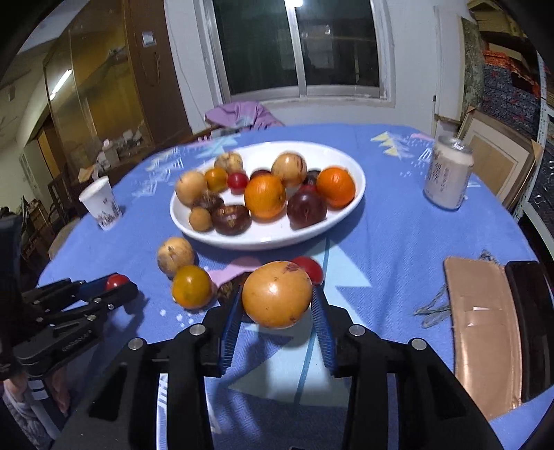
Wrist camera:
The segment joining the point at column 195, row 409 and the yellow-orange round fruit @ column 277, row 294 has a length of 7.2 cm.
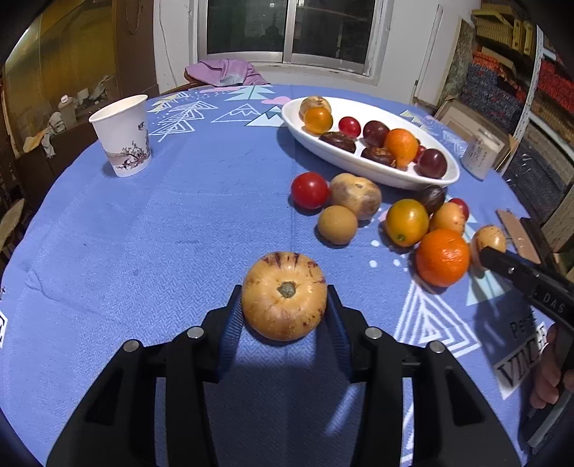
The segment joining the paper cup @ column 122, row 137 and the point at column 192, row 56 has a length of 127.1 cm.
